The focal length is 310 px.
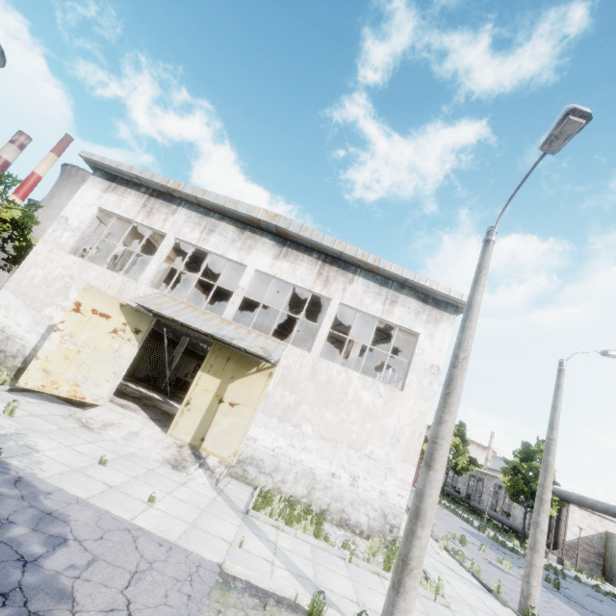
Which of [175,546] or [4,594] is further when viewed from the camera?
[175,546]

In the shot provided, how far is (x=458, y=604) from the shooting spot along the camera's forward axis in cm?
874

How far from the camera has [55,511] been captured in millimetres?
5391

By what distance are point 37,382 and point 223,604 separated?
964 cm

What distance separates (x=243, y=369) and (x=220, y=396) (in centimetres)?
133

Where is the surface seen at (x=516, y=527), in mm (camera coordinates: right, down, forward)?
(19187, 20250, 28359)

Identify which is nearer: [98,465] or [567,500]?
[98,465]

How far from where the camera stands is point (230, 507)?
8711mm

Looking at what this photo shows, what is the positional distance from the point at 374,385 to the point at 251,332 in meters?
5.51

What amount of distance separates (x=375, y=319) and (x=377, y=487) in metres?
6.59

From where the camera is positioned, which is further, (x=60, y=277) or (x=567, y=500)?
(x=567, y=500)

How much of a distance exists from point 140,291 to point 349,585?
12.6 meters

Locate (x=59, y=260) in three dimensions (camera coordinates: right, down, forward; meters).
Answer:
(-11.06, -2.12, 13.70)

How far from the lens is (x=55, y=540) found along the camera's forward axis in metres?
4.73

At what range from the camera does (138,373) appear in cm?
2584

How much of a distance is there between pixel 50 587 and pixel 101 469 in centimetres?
426

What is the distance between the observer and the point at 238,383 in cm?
1239

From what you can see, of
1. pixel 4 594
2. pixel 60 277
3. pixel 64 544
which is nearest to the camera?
pixel 4 594

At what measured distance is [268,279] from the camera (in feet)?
68.8

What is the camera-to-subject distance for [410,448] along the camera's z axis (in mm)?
11938

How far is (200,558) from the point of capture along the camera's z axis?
5816mm

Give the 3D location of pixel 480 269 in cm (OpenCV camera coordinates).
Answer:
(409, -90, 729)

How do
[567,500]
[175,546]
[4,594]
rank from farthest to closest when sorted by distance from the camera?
[567,500] → [175,546] → [4,594]
